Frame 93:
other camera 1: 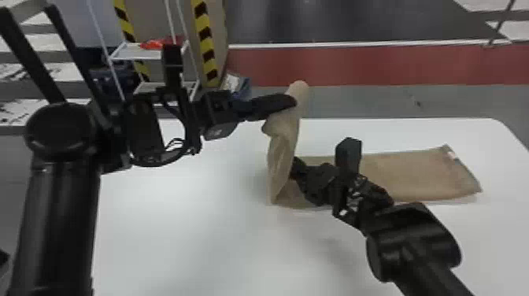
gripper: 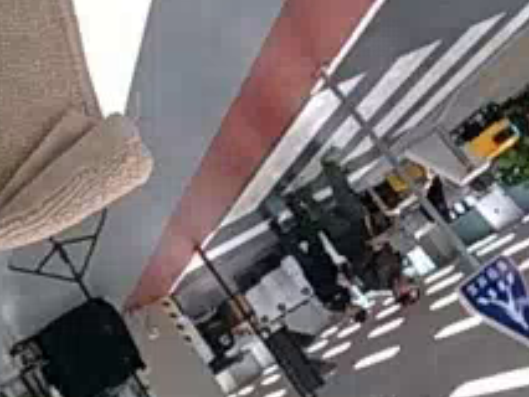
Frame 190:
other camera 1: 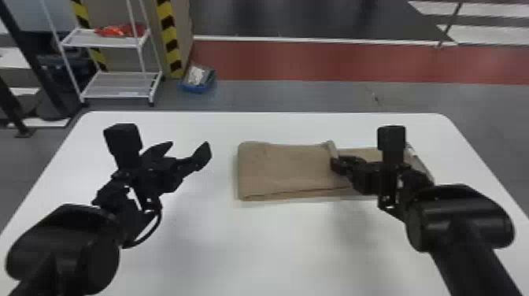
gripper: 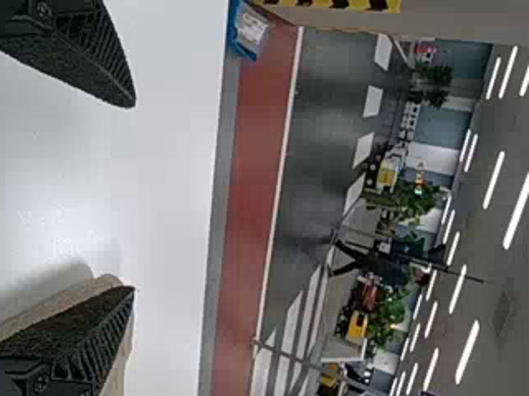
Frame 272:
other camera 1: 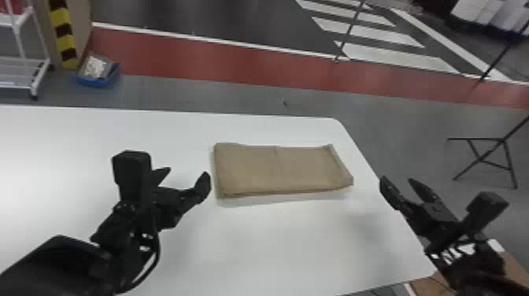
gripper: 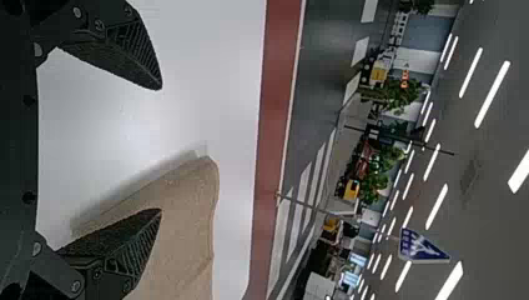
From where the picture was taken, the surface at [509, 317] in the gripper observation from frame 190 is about 15 feet away.
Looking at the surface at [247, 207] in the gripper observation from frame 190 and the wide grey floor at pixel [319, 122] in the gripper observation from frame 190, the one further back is the wide grey floor at pixel [319, 122] in the gripper observation from frame 190.
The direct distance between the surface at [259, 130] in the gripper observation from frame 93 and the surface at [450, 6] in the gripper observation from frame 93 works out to 5 feet.
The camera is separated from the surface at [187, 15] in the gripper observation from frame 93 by 7 feet.
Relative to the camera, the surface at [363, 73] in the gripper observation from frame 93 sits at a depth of 14 feet.
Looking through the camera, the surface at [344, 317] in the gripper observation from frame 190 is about 30 feet away.
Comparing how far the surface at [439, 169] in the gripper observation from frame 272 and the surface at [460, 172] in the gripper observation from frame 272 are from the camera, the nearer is the surface at [460, 172] in the gripper observation from frame 272.
